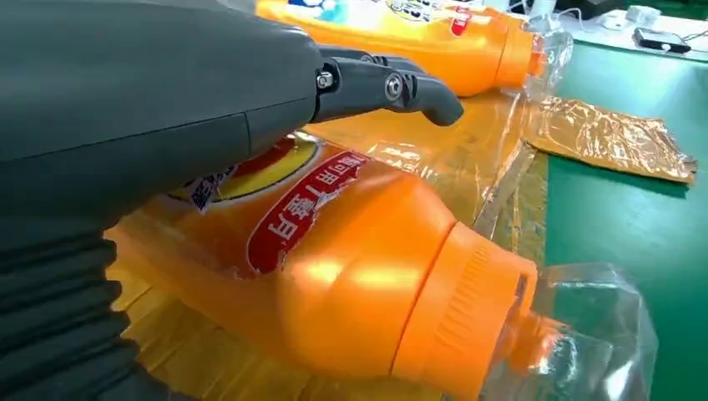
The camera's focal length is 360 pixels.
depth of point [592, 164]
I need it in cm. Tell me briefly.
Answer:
The depth of point [592, 164] is 21.1 cm.
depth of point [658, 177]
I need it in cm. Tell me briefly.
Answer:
The depth of point [658, 177] is 20.6 cm.
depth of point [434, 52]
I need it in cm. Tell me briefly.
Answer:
The depth of point [434, 52] is 24.8 cm.
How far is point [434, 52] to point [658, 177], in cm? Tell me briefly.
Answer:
The segment joining point [434, 52] and point [658, 177] has a length of 15.7 cm.
